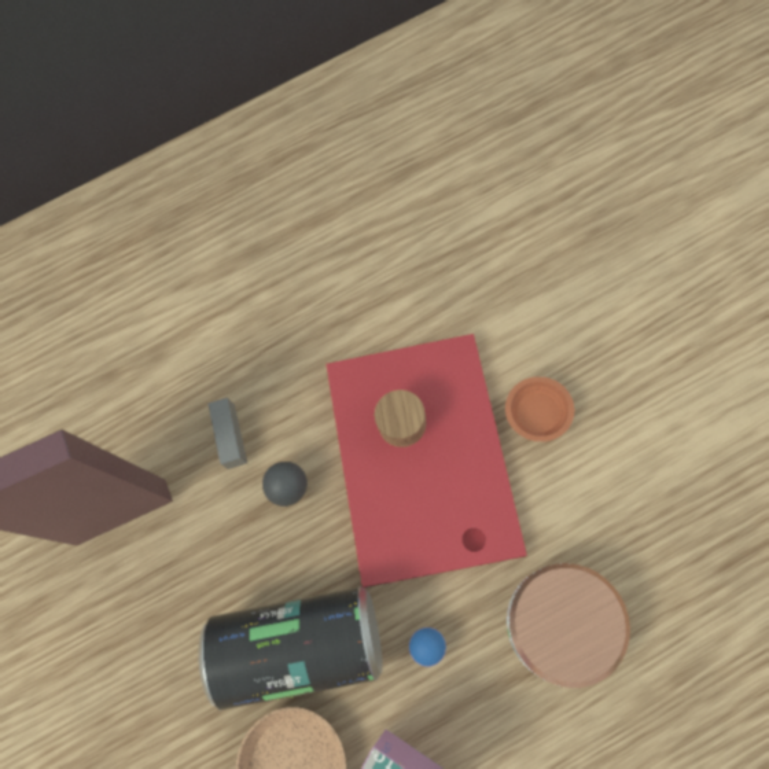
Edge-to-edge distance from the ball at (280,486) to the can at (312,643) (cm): 7.4
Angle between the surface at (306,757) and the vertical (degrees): 90
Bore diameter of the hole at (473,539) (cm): 1.9
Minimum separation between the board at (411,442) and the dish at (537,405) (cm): 1.0
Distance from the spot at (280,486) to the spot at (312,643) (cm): 12.4
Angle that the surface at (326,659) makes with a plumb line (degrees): 68
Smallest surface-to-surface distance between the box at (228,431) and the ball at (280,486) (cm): 2.4
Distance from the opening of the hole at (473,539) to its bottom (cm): 1.0
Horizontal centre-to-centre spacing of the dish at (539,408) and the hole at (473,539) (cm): 11.9
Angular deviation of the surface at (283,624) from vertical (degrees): 60
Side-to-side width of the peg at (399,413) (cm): 4.0
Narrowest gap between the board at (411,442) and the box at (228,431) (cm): 8.0
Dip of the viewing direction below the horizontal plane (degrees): 71
